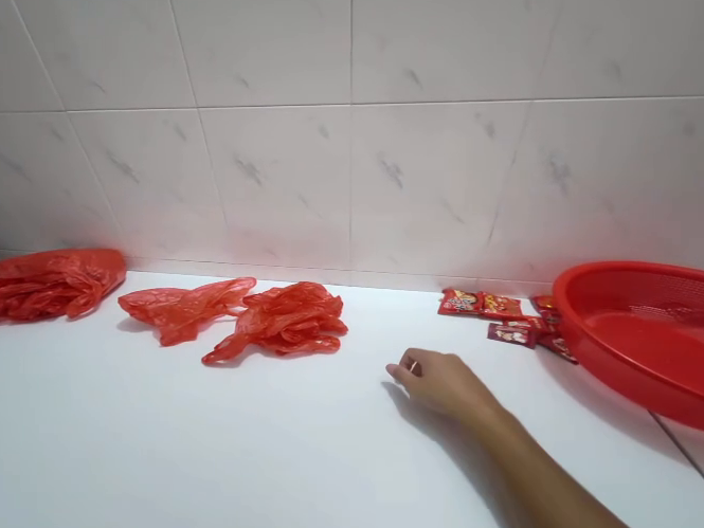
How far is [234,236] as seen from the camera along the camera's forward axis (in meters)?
0.682

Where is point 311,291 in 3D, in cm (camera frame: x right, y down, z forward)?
(-7.3, 6.3, 57.8)

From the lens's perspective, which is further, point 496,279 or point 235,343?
point 496,279

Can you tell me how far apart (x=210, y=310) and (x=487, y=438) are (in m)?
0.462

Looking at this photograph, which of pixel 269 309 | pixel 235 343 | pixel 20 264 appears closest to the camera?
pixel 235 343

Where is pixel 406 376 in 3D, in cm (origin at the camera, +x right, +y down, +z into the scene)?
(6.6, 18.6, 44.0)

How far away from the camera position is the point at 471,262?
2.177 feet

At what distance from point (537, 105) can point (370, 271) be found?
1.472ft

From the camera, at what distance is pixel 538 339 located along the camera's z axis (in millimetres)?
585

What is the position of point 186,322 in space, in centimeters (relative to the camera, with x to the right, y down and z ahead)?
(-28.1, 13.1, 55.5)

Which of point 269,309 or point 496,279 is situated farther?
point 496,279

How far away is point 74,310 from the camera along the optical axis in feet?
2.011

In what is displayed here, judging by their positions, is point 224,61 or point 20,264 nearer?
point 224,61

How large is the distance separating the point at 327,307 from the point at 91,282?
1.562ft

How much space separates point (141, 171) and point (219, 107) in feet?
0.785

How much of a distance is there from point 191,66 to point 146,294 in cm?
50.2

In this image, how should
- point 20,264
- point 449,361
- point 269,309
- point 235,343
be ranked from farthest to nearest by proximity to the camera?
point 20,264 > point 269,309 > point 235,343 > point 449,361

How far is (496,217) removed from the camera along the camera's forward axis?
58.7 centimetres

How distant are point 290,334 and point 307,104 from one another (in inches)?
18.46

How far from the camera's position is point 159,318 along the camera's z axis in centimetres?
55.5

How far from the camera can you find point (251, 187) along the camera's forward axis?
596mm

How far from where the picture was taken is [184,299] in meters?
0.593

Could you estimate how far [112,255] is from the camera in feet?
2.358
